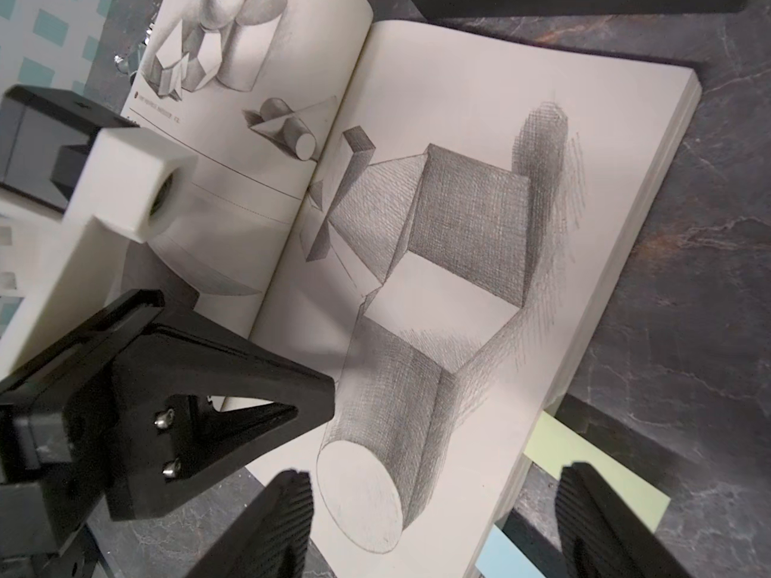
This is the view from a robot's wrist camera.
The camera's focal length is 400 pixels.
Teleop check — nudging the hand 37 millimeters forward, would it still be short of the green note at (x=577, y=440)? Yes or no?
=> Yes
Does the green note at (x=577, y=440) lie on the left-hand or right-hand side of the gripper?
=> Right
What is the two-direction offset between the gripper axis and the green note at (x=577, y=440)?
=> Right: 56 millimeters and down: 39 millimeters
